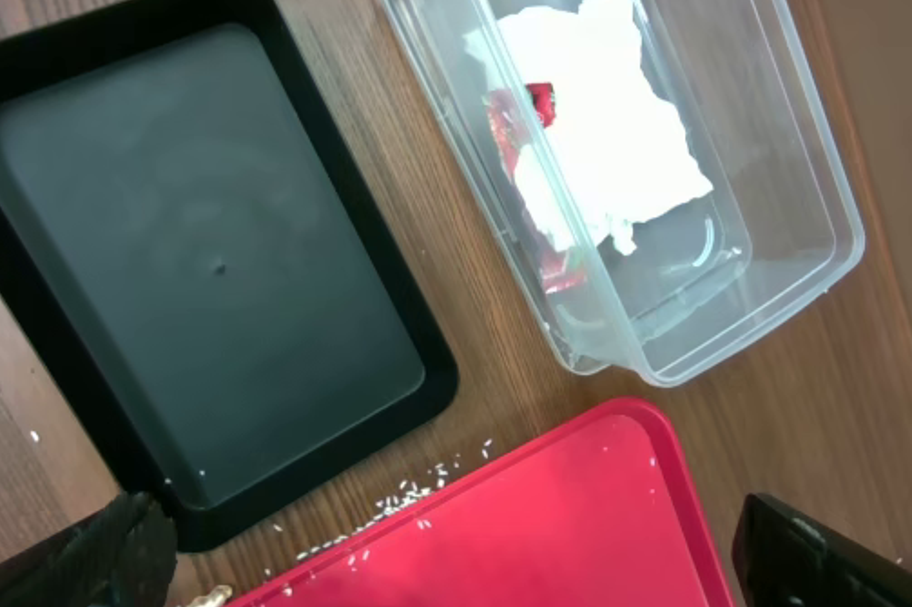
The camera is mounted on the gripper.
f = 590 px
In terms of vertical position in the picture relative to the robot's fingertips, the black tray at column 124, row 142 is further up.
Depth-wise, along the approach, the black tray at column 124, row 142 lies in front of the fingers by 26.7 cm.
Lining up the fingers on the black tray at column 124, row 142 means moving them 18.5 cm left and 1.6 cm up.
